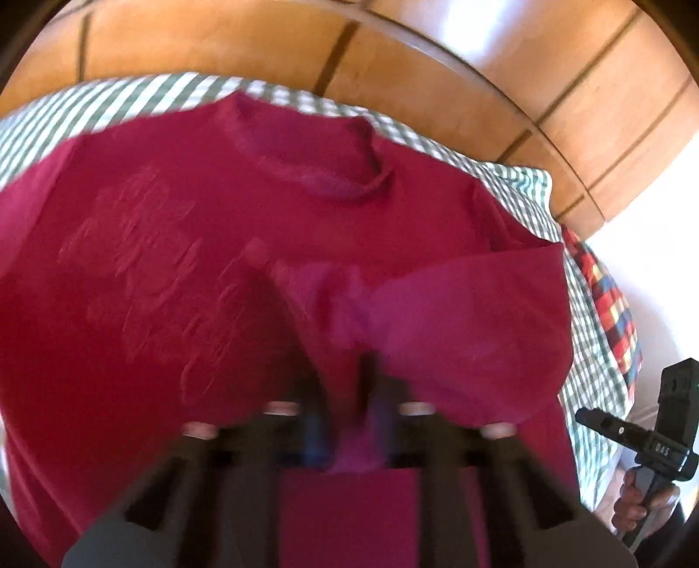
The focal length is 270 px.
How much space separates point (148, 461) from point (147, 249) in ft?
0.308

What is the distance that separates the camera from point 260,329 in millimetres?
114

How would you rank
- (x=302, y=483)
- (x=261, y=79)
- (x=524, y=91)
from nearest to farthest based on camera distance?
(x=302, y=483) < (x=261, y=79) < (x=524, y=91)

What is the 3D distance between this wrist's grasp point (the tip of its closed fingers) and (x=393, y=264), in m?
0.070

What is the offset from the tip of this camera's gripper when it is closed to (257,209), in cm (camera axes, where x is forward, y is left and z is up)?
(1.2, 5.1, 8.0)

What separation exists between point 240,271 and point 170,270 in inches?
1.37

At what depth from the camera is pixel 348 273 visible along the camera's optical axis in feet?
0.460

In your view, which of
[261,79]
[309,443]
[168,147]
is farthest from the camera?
[261,79]

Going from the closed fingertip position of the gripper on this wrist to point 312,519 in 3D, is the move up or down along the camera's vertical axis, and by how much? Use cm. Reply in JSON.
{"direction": "down", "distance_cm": 6.1}

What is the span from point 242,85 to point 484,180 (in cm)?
40.9

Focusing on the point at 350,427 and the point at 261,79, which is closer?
the point at 350,427

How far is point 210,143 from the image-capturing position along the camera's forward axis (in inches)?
5.86

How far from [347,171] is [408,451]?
19.0 cm

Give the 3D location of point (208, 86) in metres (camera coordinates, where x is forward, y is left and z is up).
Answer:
(0.196, 0.148, 0.217)

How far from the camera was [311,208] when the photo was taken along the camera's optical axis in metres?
0.161

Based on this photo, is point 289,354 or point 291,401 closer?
point 291,401

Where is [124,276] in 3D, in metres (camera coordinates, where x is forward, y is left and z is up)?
(0.091, 0.101, 0.006)

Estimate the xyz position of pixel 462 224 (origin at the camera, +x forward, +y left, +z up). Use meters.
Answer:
(0.224, -0.104, 0.060)

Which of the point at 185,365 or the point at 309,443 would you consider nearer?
the point at 309,443

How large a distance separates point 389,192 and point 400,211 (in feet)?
0.063

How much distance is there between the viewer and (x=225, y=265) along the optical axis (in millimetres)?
119

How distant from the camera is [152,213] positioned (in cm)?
11.0

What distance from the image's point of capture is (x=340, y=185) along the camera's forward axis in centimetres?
17.5

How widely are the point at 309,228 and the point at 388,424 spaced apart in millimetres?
116

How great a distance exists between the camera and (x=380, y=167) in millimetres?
213

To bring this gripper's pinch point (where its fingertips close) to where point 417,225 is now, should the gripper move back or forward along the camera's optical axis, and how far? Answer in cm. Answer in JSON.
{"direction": "forward", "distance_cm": 6.5}

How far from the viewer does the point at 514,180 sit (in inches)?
20.46
